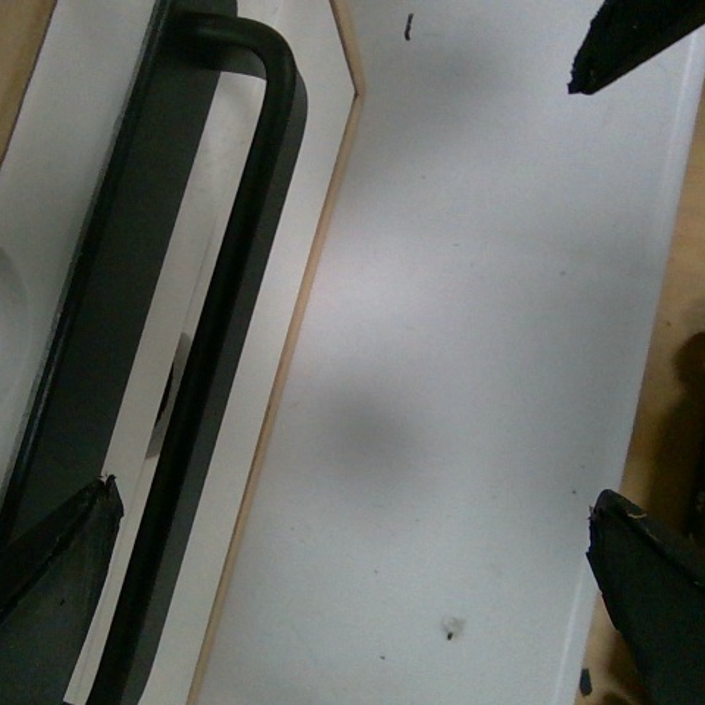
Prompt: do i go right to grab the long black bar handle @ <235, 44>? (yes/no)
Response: No

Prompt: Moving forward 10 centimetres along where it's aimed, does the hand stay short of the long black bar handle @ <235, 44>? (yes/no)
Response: No

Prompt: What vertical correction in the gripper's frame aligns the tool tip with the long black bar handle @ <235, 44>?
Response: Up 6.5 centimetres

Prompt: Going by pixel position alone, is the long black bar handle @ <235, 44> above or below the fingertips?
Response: Above

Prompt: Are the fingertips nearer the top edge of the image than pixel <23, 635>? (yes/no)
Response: Yes

